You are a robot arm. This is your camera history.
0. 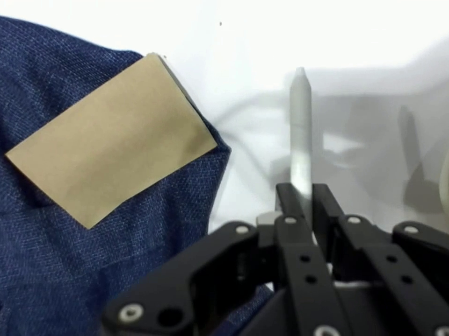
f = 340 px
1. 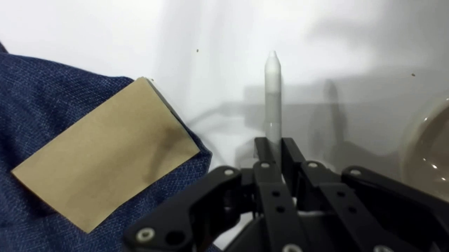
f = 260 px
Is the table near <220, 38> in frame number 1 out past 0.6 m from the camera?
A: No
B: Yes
A
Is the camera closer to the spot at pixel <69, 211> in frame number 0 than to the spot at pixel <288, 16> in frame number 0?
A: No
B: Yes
A
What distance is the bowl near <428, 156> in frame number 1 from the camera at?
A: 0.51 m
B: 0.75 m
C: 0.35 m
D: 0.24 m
D
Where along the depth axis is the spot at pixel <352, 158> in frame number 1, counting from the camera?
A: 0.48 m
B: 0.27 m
B
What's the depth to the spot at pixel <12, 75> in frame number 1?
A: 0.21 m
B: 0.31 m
B
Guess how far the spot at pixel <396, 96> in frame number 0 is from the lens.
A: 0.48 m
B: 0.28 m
B
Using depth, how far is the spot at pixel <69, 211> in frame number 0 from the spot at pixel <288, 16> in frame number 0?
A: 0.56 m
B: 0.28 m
B
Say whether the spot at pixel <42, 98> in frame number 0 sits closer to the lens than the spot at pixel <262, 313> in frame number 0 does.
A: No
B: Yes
A
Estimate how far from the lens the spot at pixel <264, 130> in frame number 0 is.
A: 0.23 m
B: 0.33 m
B
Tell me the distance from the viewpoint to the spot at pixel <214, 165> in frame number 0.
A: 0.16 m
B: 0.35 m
B
